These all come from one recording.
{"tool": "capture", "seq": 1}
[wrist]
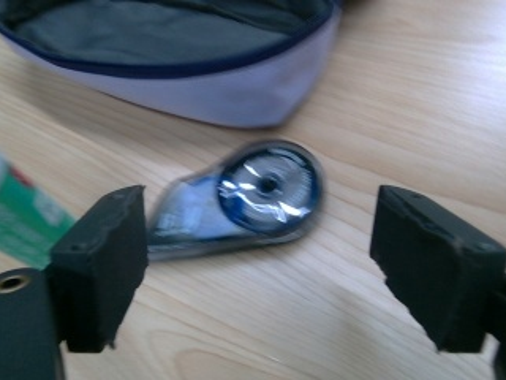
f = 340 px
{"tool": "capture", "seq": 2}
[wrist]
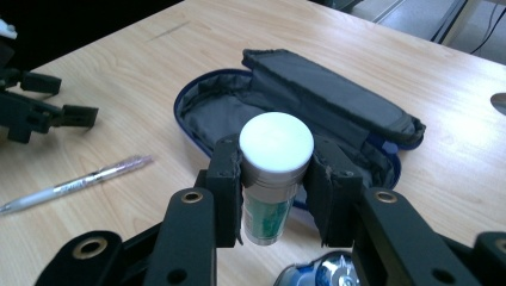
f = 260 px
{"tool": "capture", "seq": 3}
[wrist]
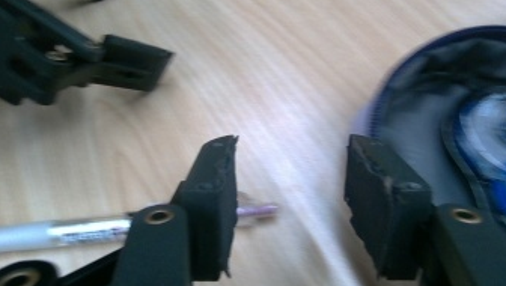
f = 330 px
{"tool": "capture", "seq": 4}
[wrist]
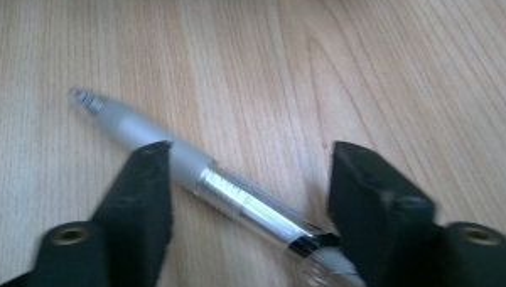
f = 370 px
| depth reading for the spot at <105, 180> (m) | 0.109 |
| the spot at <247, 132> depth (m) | 0.120 |
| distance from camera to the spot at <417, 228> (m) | 0.069 |
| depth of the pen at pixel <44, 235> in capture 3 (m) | 0.140 |
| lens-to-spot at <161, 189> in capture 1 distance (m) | 0.172 |
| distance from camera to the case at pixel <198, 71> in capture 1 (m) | 0.145 |
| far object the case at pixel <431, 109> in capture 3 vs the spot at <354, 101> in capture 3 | spot at <354, 101> in capture 3 |
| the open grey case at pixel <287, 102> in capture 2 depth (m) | 0.290 |
